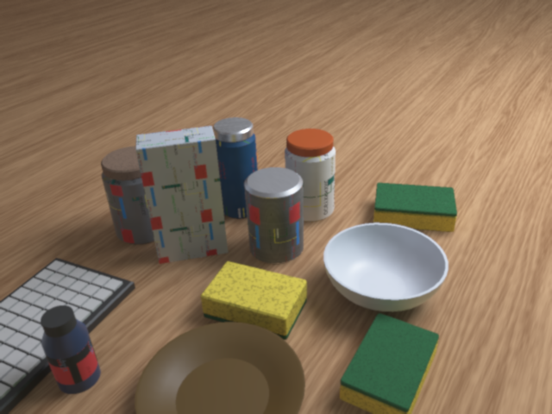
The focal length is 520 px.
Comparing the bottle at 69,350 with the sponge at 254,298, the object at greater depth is the sponge.
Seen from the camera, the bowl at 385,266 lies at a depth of 664 mm.
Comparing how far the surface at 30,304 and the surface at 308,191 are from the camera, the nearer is the surface at 30,304.
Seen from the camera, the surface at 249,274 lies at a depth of 615 mm.
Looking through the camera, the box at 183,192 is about 644 mm away.
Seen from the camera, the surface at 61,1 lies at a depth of 2300 mm.
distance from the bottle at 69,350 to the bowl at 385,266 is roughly 383 mm
